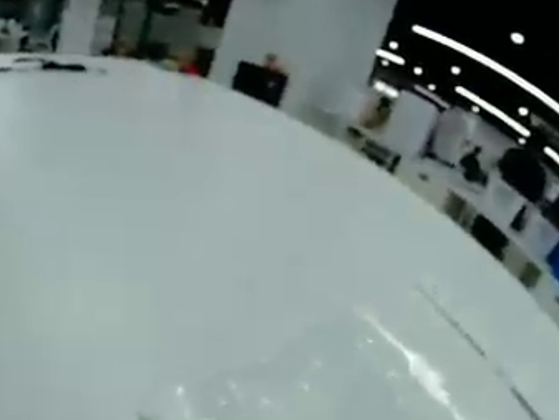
Q1. What is the distance between the camera and the white bench seen at (22,278), in metres? Tell me briefly.
A1. Looks like 0.17 metres.

Q2. Depth comparison between pixel (121,30) and pixel (425,404): which is farther? Tell me briefly.
A2. Pixel (121,30) is the more distant one.

Q3. Give me the depth of pixel (269,57). Use metres. Tell me briefly.
A3. Maybe 2.39 metres.

Q4. How much depth separates pixel (423,289) from pixel (364,97), in metres? Tell me briefly.
A4. By about 1.93 metres.

Q5. Give the depth of pixel (52,9) relative to the camera. Use metres. Tell me briefly.
A5. About 3.75 metres.

Q6. How much distance lies between the white bench seen at (22,278) and pixel (52,9), point to point, in metres? Tell me briefly.
A6. Looks like 5.56 metres.

Q7. I need the actual distance from pixel (364,97) to pixel (269,57), not the on-screen one. Use metres. Tell me briefly.
A7. Around 0.70 metres, point to point.

